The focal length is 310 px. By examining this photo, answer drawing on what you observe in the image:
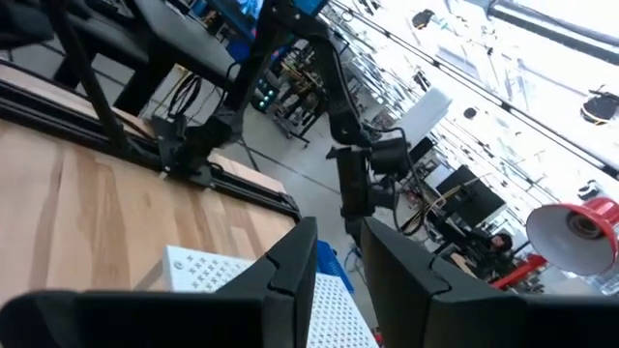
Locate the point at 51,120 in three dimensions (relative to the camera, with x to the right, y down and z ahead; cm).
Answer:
(-41.6, -8.9, 50.5)

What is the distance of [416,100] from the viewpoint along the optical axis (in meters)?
5.100

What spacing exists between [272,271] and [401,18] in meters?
5.787

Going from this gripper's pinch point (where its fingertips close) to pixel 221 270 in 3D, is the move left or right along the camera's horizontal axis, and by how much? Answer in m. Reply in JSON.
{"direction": "left", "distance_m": 0.107}

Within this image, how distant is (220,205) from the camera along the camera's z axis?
2.316 ft

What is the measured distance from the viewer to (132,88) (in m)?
0.924

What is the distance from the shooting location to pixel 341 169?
609 mm

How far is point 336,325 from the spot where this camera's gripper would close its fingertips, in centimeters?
36.5

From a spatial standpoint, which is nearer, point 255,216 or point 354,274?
point 255,216

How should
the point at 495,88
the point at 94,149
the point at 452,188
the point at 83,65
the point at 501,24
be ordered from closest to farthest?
the point at 83,65, the point at 94,149, the point at 452,188, the point at 501,24, the point at 495,88

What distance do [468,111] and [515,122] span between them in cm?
63.3

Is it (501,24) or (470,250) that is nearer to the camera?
(470,250)

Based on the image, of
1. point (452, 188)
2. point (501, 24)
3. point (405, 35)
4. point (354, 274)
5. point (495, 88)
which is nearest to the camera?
point (354, 274)

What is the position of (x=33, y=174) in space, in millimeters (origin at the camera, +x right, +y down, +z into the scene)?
(-377, -1, 427)

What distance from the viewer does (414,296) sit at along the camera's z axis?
0.211 feet

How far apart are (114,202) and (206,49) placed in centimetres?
76.3

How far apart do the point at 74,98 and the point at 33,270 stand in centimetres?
37.9

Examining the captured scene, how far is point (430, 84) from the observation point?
500.7 cm

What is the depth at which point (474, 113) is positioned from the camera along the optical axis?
4.702 meters

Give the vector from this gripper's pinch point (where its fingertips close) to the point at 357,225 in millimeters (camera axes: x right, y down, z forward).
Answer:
(77, 74, 467)

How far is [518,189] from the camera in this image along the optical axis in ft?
14.271

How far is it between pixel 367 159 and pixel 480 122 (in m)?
4.770

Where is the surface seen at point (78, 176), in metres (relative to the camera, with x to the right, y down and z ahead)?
(-0.353, 0.002, 0.479)

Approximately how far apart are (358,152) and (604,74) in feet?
13.781

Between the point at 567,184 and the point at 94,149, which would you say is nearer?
the point at 94,149

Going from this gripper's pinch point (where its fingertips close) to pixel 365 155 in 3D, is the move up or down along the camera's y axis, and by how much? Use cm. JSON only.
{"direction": "up", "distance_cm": 5.7}

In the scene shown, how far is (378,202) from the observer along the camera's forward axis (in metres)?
0.622
